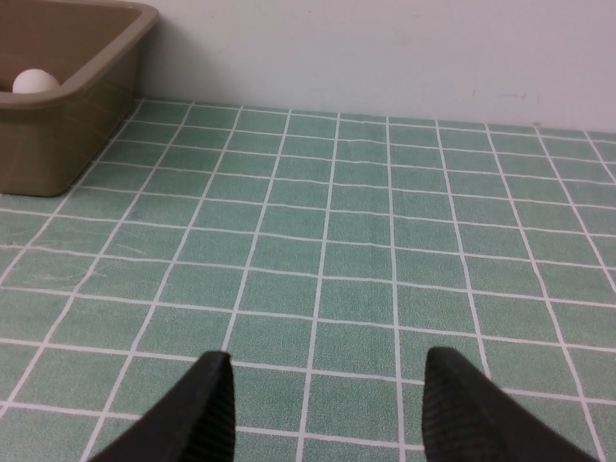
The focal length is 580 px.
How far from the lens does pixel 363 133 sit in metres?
0.56

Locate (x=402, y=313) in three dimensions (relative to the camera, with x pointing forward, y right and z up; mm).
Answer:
(354, 57, -50)

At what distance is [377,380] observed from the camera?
12.18 inches

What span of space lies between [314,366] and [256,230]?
0.434ft

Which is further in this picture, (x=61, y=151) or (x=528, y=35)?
(x=528, y=35)

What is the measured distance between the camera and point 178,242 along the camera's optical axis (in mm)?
401

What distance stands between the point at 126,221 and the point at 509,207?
29.2 cm

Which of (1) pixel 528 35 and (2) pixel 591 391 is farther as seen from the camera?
(1) pixel 528 35

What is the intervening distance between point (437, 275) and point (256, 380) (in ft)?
0.48

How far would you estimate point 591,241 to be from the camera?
425mm

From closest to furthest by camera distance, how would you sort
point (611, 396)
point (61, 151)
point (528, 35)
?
point (611, 396) → point (61, 151) → point (528, 35)

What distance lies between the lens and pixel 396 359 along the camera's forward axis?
0.32m

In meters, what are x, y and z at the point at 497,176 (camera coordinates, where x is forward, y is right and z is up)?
(0.498, 0.162, 0.046)

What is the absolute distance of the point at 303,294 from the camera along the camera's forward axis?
0.36m

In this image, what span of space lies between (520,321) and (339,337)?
0.11 m

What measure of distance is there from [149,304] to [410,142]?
11.93 inches

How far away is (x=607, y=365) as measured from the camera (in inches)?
12.88

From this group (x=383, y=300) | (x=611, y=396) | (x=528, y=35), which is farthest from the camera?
(x=528, y=35)

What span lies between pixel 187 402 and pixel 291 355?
23.2cm

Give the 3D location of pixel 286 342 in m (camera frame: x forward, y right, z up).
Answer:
(0.329, -0.012, -0.063)

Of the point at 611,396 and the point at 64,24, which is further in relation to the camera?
the point at 64,24

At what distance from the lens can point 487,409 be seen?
8.8 centimetres

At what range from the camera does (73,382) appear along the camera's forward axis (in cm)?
30.0
